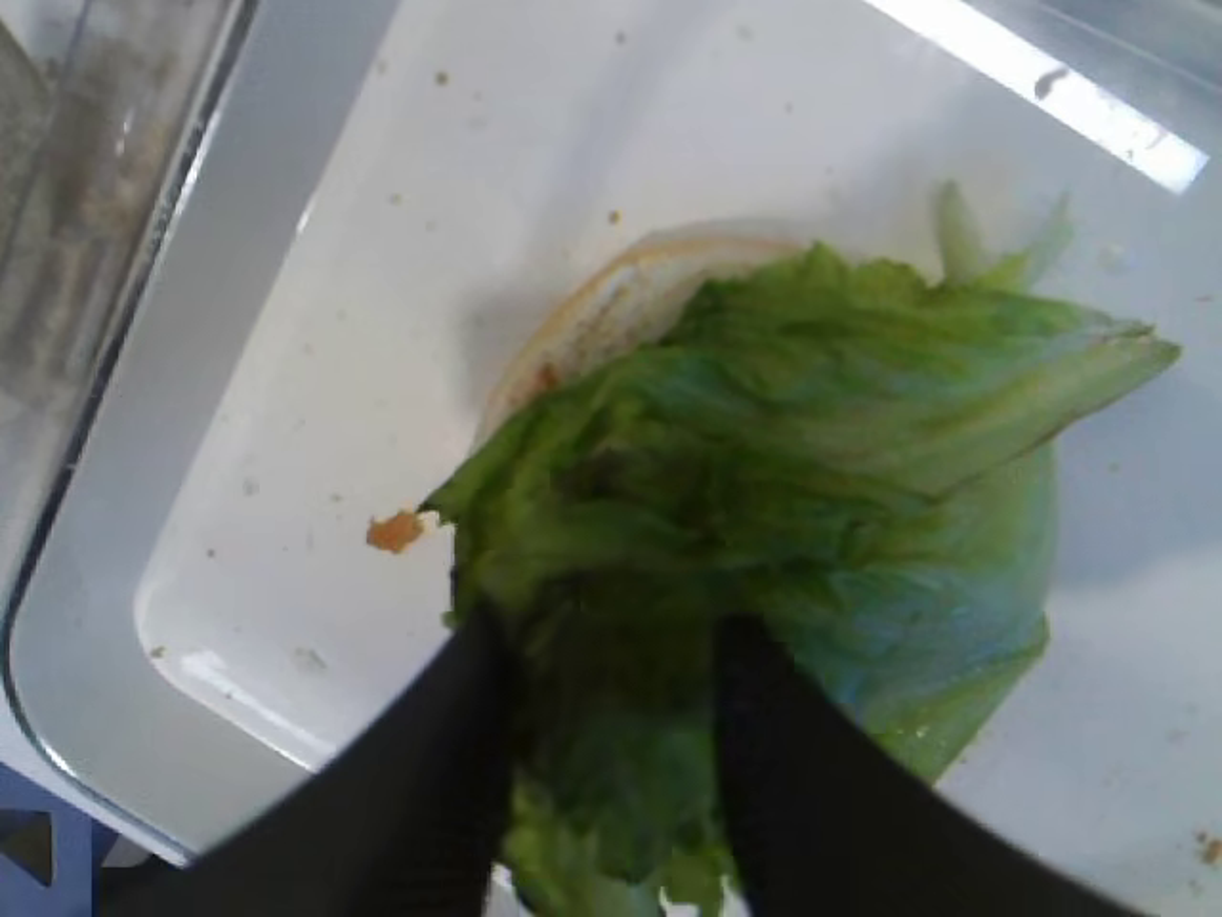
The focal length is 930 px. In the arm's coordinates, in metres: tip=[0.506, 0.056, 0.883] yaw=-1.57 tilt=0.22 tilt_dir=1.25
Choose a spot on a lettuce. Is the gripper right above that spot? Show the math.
Lettuce: at (821, 459)
Where the gripper would land: (675, 520)
Error right in the picture ≈ 0.024 m
Error up in the picture ≈ 0.025 m
Picture right, in the arm's axes = (cos(yaw), sin(yaw)) = (cos(-1.57), sin(-1.57)) = (0.001, -1.000)
Picture up, in the arm's axes = (-sin(yaw), cos(yaw)) = (1.000, 0.001)
Move = error right * picture right + error up * picture up = 0.024 * (0.001, -1.000) + 0.025 * (1.000, 0.001) = (0.025, -0.024) m
Goal = tip + move = (0.506, 0.056) + (0.025, -0.024) = (0.531, 0.032) m
Length of the move = sqrt(0.025^2 + (-0.024)^2) = 0.035 m
Lined up (within 0.02 m)? 0.035 >= 0.02, so no
